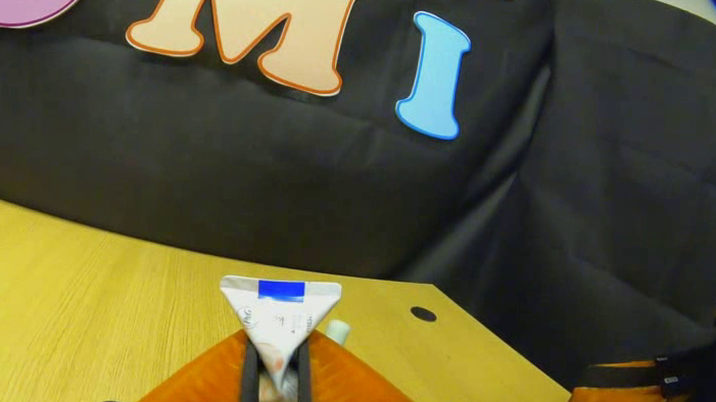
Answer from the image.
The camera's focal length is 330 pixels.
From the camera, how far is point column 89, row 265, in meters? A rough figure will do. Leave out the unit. 0.30
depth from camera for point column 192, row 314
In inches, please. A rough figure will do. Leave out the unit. 13
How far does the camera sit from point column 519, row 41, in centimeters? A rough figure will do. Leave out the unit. 67
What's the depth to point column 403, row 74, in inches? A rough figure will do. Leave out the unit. 22
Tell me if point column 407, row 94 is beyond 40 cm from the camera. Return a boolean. true
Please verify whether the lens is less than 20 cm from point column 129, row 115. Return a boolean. false
